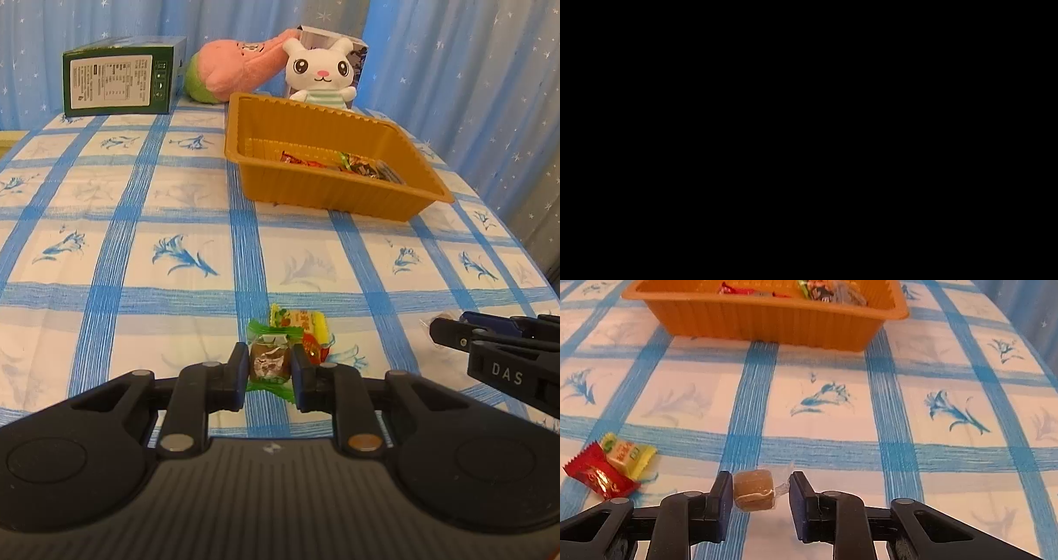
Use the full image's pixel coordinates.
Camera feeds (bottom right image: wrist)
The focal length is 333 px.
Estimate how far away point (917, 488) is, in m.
0.21
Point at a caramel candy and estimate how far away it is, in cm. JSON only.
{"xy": [753, 489], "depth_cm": 13.4}
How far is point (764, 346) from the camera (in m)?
0.34
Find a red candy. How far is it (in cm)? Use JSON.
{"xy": [599, 475], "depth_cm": 20.4}
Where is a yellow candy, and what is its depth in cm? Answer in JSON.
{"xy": [626, 451], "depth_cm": 22.9}
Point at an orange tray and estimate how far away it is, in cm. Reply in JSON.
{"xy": [762, 324], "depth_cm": 31.5}
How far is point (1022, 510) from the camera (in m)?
0.18
